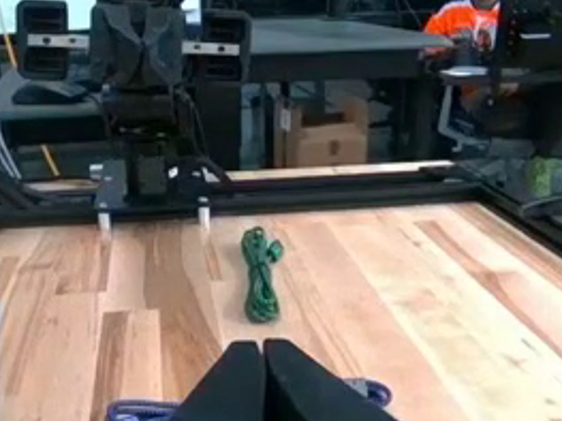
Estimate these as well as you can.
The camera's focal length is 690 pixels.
200cm: is pixel (332, 146) farther than that from the camera?
Answer:
yes
Compute the depth of pixel (195, 157) in camera coordinates. I need it in cm. Leave out the unit.
Answer:
75.7
Is pixel (82, 266) at a shallower depth than pixel (417, 315)?
Answer:
no
